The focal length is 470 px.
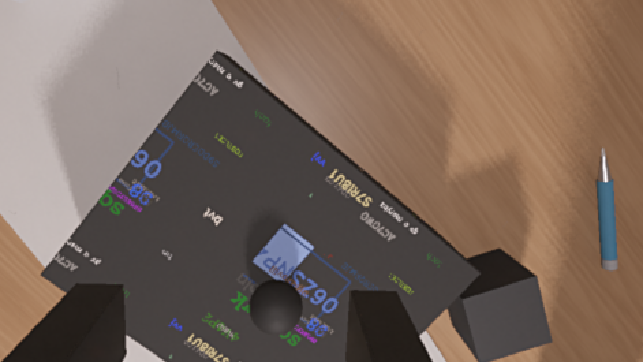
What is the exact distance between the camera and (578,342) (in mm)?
378

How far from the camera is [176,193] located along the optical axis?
0.823 ft

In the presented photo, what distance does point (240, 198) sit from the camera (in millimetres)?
255

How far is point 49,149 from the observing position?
301 millimetres

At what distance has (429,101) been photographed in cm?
32.3

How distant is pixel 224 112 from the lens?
0.244 meters

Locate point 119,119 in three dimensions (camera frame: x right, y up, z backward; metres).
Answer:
(-0.135, 0.041, -0.302)

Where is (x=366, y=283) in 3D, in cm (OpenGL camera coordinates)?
(2.6, -5.9, -27.5)

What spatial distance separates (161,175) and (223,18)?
0.115 m

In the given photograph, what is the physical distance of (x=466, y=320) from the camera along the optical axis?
31.3cm

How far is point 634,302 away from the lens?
375mm
